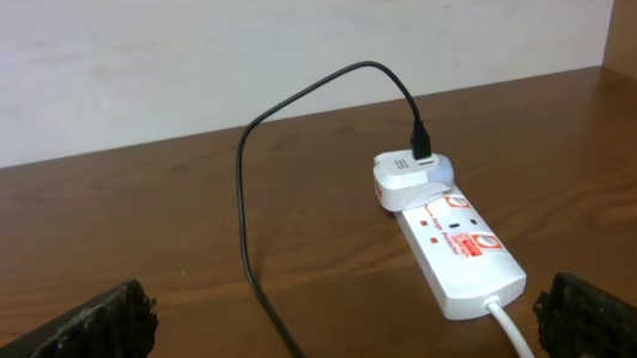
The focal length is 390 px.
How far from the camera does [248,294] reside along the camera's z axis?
325mm

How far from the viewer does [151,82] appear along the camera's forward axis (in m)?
0.568

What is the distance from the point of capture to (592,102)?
520 millimetres

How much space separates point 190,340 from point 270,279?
7.5 cm

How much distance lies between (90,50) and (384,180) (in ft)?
1.470

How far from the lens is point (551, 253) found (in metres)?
0.312

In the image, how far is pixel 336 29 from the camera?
55.8 centimetres

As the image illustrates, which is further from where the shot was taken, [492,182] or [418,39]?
[418,39]

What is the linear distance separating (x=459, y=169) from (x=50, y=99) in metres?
0.559

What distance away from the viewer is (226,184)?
1.576 ft

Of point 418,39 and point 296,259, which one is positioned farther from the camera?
point 418,39

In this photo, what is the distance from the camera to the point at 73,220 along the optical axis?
1.526 feet

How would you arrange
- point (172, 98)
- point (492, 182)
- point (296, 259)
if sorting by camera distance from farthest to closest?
point (172, 98)
point (492, 182)
point (296, 259)

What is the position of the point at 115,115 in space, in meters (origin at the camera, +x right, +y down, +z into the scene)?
(-0.296, -0.093, 0.588)

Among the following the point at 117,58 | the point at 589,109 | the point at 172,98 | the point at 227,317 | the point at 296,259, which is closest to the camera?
the point at 227,317

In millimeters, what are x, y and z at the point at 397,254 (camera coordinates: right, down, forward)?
(68, 65, 337)

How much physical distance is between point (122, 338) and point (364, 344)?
0.213 meters

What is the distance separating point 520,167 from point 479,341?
0.764 feet

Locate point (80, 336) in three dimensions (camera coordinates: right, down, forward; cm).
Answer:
(-4.4, 2.9, 7.5)

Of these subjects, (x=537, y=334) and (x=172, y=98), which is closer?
(x=537, y=334)

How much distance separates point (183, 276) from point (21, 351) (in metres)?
0.305

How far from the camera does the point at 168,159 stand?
22.16 inches

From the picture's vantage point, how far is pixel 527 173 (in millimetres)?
408
